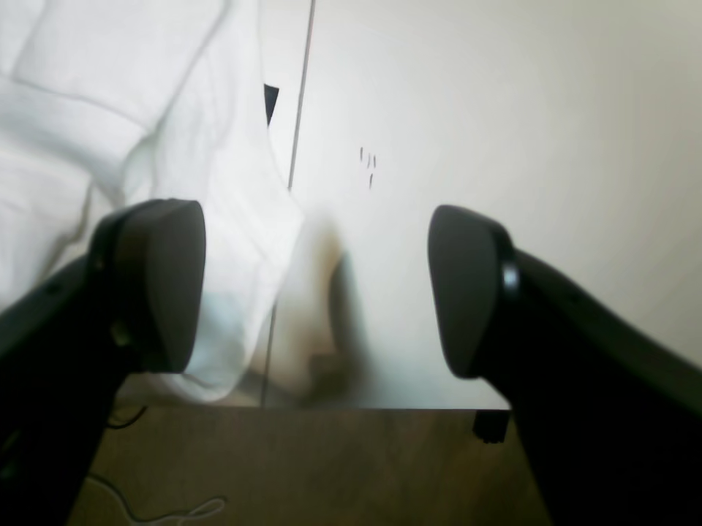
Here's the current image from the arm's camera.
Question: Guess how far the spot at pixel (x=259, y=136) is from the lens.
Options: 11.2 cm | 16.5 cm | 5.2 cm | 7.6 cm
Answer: 16.5 cm

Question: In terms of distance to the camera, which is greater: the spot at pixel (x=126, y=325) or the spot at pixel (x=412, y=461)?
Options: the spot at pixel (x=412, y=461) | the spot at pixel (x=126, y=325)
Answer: the spot at pixel (x=412, y=461)

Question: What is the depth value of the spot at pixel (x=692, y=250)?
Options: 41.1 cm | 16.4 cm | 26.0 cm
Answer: 26.0 cm

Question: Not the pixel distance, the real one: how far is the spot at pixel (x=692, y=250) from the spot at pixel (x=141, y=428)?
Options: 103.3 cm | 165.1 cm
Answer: 103.3 cm

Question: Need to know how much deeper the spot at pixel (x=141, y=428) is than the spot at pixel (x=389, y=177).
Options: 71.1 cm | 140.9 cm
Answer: 71.1 cm

